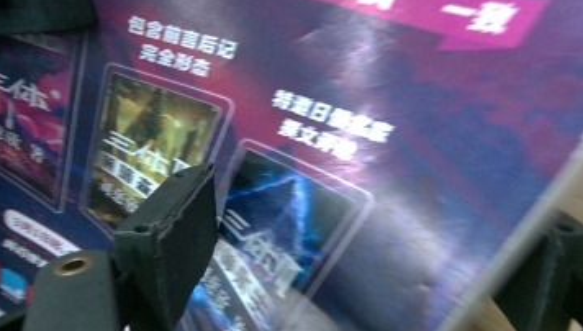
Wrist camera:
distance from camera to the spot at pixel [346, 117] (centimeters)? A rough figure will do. I'd estimate 7 cm.
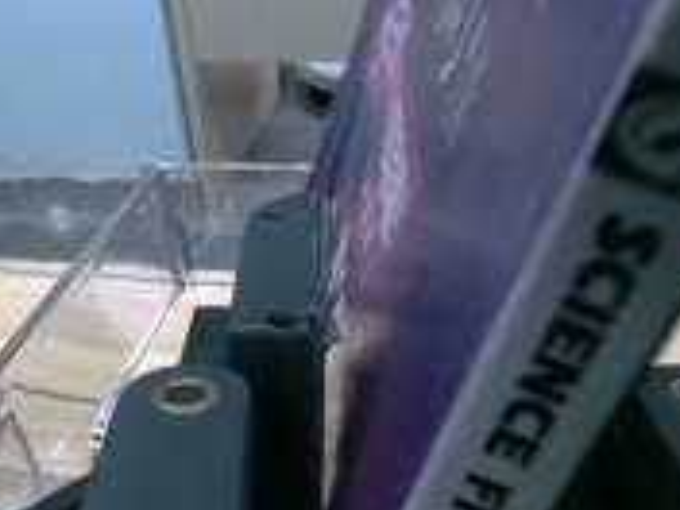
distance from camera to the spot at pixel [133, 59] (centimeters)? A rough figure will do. I'd estimate 152 cm.
